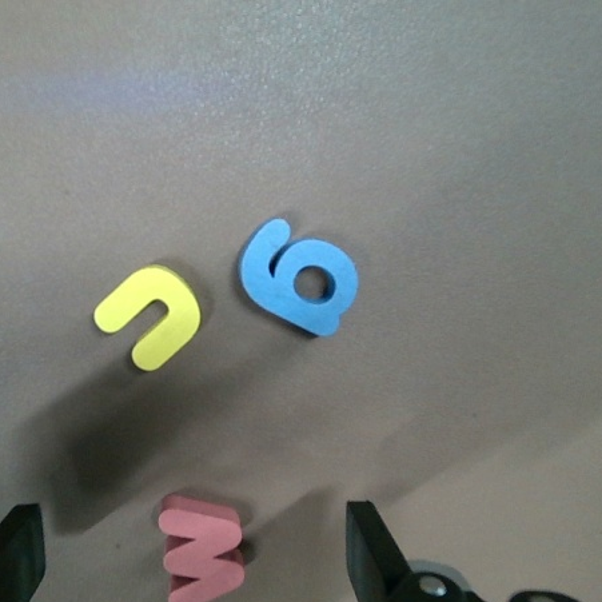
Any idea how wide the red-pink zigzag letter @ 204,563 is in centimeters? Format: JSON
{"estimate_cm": 2.2}
